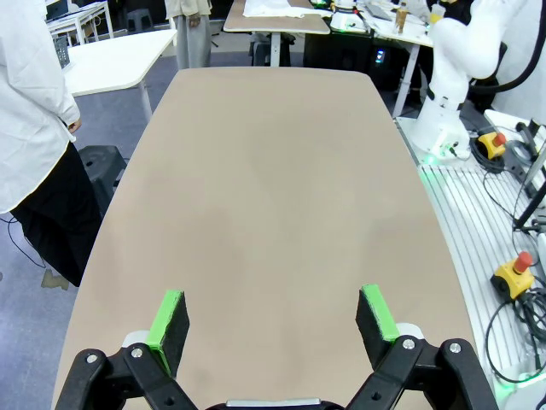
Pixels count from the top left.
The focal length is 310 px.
The spot at (473, 40) sits 53.4cm from the camera.
In camera coordinates, the spot at (531, 137) has a depth of 79.1cm.
The spot at (259, 237) lies at roughly 48.2cm from the camera.
The spot at (9, 298) sits 123.4cm from the camera.
Between the spot at (194, 241) and the spot at (339, 369), the object deeper in the scene is the spot at (194, 241).
From the lens, the spot at (350, 103) is about 75.6cm away.
